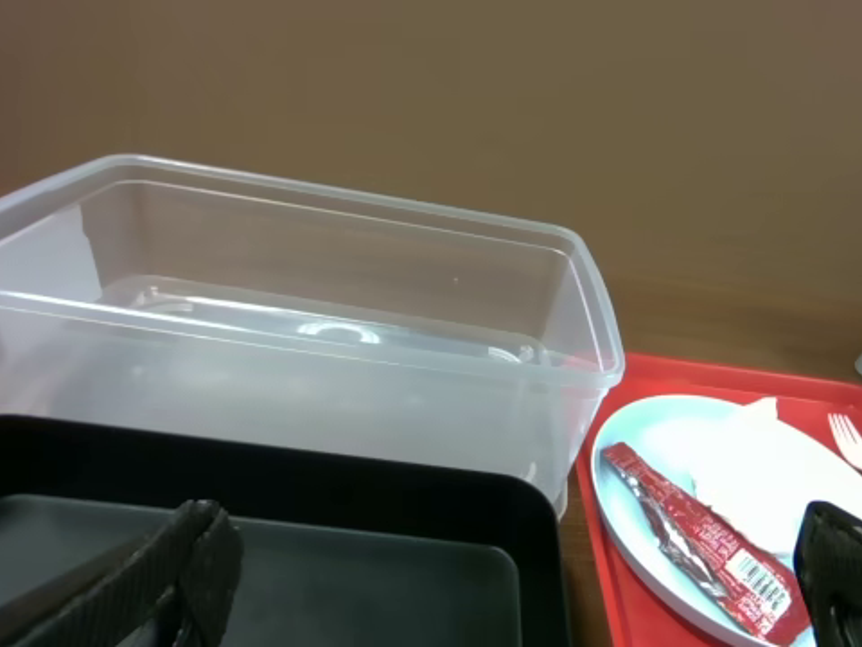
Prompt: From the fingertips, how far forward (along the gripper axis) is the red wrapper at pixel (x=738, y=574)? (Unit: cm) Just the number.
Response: 13.7

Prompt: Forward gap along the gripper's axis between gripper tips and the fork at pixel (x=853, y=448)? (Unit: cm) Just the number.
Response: 26.5

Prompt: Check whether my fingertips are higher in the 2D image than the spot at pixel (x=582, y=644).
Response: Yes.

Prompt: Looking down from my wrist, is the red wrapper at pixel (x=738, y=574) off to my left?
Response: No.

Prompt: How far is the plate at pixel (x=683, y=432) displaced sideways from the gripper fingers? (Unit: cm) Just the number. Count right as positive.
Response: 11.1

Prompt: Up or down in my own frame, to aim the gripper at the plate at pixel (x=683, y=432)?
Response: down

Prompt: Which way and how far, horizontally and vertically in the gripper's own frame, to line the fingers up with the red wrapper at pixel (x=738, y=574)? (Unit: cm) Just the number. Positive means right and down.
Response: (11.1, 17.0)

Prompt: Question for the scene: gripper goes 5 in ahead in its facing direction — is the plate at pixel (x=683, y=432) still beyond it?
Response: Yes.

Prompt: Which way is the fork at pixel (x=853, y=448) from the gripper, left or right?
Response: right

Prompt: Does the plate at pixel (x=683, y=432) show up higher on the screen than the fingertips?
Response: Yes.

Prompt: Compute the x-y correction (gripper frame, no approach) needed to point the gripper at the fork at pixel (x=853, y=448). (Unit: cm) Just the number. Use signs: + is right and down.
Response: (24.1, 19.1)

